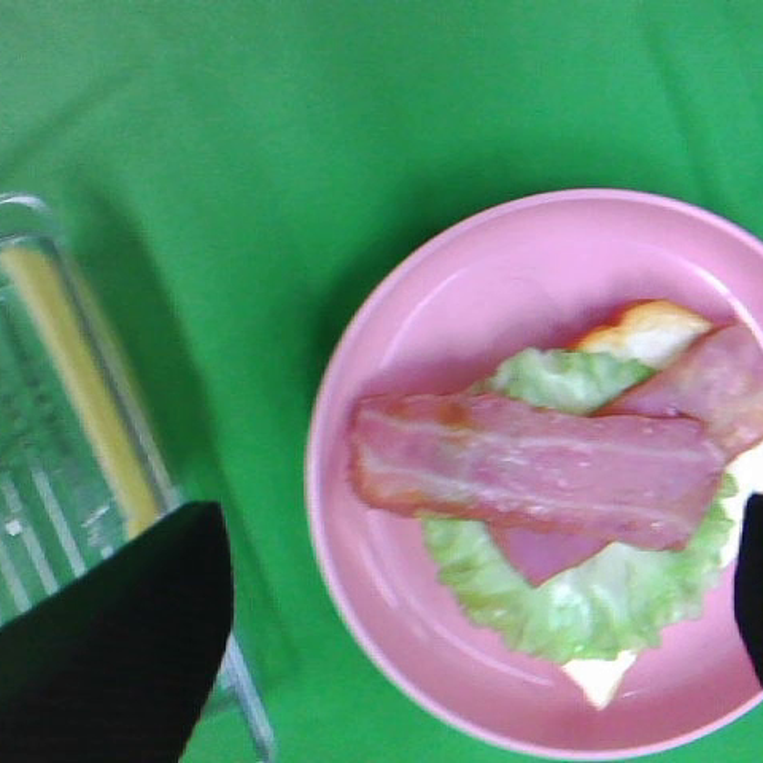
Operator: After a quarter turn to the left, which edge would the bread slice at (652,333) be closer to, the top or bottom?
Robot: top
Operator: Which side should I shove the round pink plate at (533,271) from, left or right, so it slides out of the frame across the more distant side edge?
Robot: right
